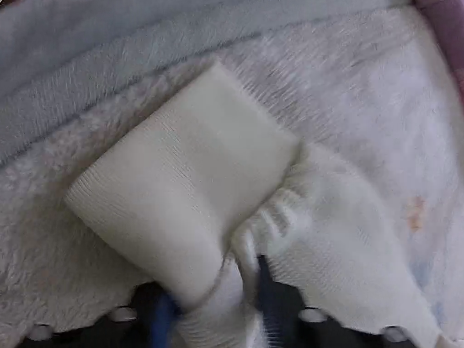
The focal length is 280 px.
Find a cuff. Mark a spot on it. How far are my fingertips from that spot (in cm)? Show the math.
Where the fingertips would meet: pixel (216, 264), depth: about 13.1 cm
Cuff: pixel (181, 180), depth: about 11.7 cm
Ahead = object depth - fingertip depth = 11.7 - 13.1 = -1.4 cm
Right of the fingertips: about -1.5 cm
Down from the fingertips: about -3.9 cm
Straight-line distance = sqrt(ahead^2 + right^2 + down^2) = sqrt((-1.4)^2 + (-1.5)^2 + (-3.9)^2) = 4.4 cm
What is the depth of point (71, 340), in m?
0.070
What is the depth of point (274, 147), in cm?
14.2
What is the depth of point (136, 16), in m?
0.131
